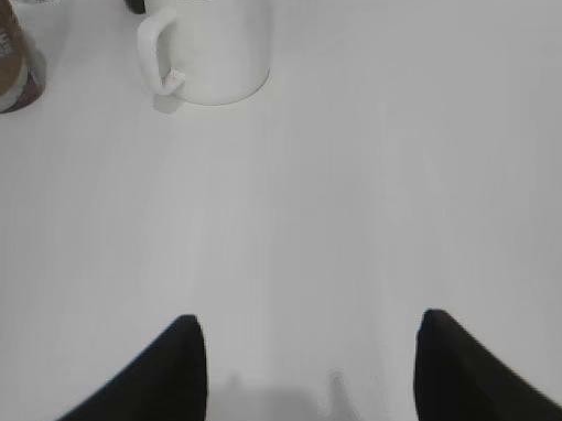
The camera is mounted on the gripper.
Along the approach axis only, how far from the fingertips to the white mug at (213, 38)? Measure in metres. Answer: 0.295
Along the approach axis only, how far from the fingertips to the bottle at (4, 79)? Measure in metres. Answer: 0.292
what sideways move puts the gripper in line with the white mug at (213, 38)? Measure in metres. Positive means right. Answer: -0.063
Robot, how far up or down in your own frame do you need to shift to line up with the white mug at (213, 38)? Measure in metres. Positive means down. Answer: -0.046
Gripper needs to face the bottle at (4, 79). What's the shift across and up/down? Measure in metres. Use signs: + is right and down. Answer: -0.207, -0.019
